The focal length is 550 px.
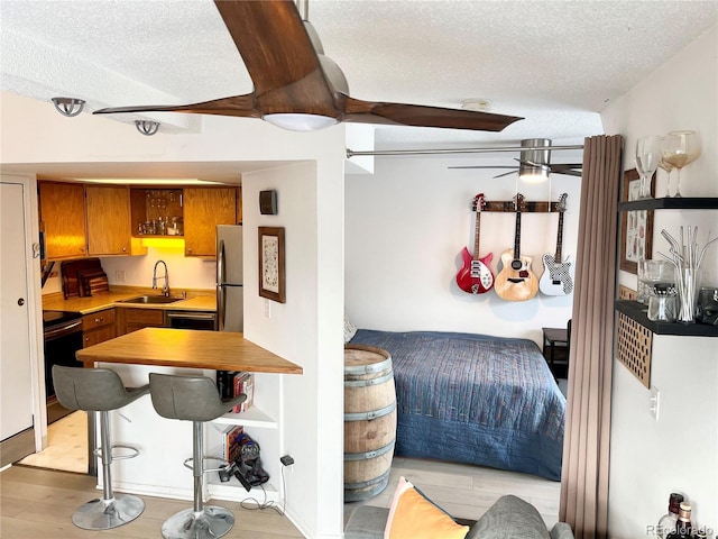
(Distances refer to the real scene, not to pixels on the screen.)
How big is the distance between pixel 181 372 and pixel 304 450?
90 cm

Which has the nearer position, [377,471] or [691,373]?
[691,373]

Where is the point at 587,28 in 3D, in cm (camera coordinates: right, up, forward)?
(64, 67, 153)

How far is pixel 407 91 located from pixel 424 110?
3.71 feet

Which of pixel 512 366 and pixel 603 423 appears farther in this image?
pixel 512 366

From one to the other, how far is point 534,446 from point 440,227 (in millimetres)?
2355

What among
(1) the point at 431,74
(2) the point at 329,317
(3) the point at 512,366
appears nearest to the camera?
(1) the point at 431,74

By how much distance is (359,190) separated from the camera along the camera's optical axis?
5543 mm

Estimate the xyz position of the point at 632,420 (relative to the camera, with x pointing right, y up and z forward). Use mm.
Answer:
(1036, -572, 2070)

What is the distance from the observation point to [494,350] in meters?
4.72

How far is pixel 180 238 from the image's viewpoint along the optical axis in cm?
546

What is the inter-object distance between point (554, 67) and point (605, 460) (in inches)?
62.7

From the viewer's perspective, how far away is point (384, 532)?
2.05 meters

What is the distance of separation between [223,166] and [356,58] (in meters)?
1.53

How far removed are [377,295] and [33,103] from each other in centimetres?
343

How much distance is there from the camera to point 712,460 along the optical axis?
1437 millimetres

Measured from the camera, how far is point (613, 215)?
223cm

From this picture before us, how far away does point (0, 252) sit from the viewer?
373 cm

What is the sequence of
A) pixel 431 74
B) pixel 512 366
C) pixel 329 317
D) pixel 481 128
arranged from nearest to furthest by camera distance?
pixel 481 128 → pixel 431 74 → pixel 329 317 → pixel 512 366

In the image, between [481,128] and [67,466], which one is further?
[67,466]

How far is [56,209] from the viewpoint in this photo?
186 inches

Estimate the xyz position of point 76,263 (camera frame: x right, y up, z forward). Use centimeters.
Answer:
(-280, 6, 541)

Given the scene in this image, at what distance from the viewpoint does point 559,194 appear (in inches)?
203
